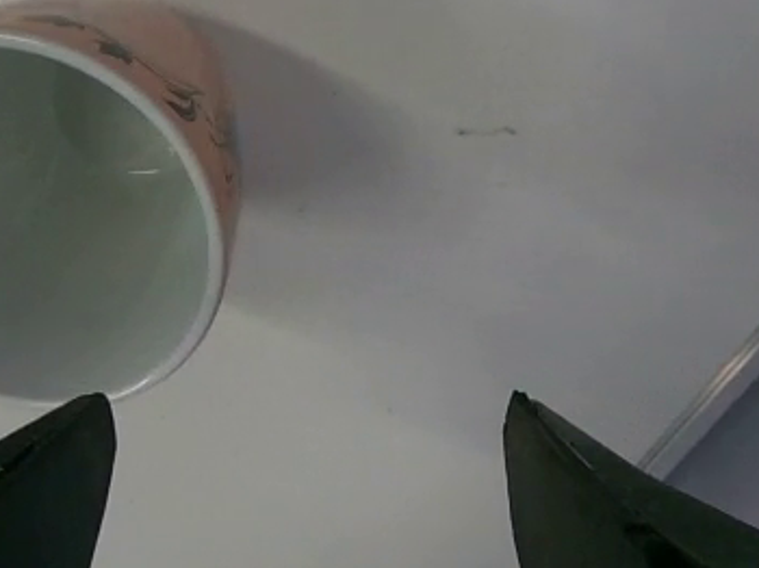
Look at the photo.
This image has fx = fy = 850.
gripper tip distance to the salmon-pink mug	11.7 cm
